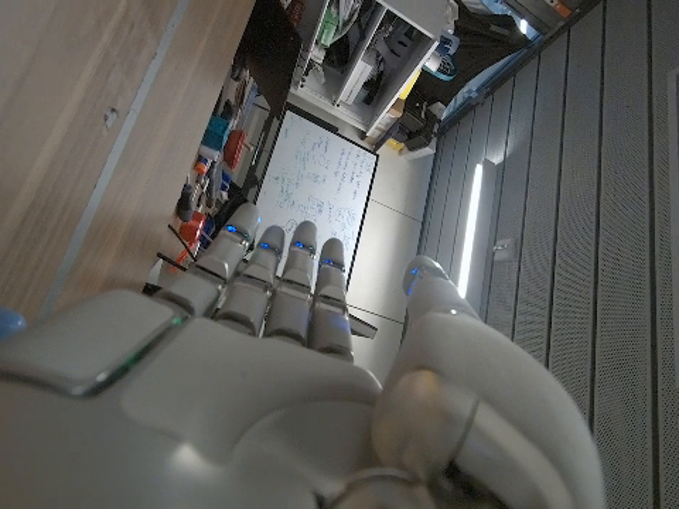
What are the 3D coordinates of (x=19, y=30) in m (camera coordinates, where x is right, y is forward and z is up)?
(-0.153, 0.156, 0.099)

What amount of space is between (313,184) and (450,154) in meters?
1.331

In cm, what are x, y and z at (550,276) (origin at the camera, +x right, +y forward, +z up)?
(110.8, 161.2, -10.8)

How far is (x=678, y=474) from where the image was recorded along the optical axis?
995 millimetres

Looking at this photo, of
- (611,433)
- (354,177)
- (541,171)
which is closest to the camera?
(611,433)

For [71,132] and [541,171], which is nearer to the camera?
[71,132]

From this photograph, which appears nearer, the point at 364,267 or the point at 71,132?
the point at 71,132

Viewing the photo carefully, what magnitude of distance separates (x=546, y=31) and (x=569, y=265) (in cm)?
153.3

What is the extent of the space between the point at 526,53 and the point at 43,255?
2.836 metres

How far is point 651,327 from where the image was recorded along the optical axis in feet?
3.849

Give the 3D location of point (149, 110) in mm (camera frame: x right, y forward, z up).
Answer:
(-192, 325, 134)

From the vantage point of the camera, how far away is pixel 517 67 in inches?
90.36

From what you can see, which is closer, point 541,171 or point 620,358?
point 620,358

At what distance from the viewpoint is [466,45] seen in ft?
7.004

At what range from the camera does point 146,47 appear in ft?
0.923

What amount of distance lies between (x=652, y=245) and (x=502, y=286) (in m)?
0.720

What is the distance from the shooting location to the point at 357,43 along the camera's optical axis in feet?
7.050

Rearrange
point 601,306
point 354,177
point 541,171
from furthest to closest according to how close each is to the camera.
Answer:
point 354,177
point 541,171
point 601,306

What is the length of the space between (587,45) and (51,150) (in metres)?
2.544

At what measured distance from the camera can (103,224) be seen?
30.2 centimetres

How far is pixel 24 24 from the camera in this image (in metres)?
0.158

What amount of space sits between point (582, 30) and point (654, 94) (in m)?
0.768

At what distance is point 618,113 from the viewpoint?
153.7 centimetres
